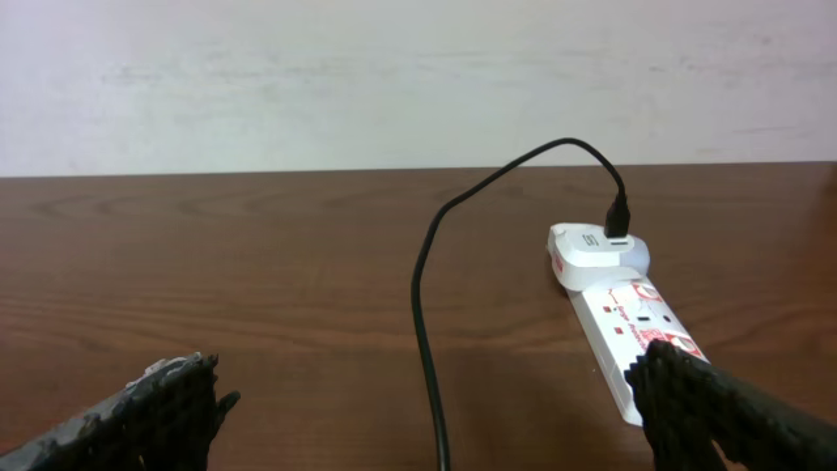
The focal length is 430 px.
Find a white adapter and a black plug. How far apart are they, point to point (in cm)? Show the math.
White adapter: pixel (599, 263), depth ≈ 32.8 cm
Black plug: pixel (617, 221), depth ≈ 33.4 cm
Offset in the image plane ≈ 3.7 cm
Depth offset = 33.4 - 32.8 = 0.6 cm
Straight-line distance = sqrt(offset in the image plane^2 + depth offset^2) = sqrt(3.7^2 + 0.6^2) = 3.7 cm
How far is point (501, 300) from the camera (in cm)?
36.2
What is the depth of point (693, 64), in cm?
53.7
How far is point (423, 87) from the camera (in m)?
0.564
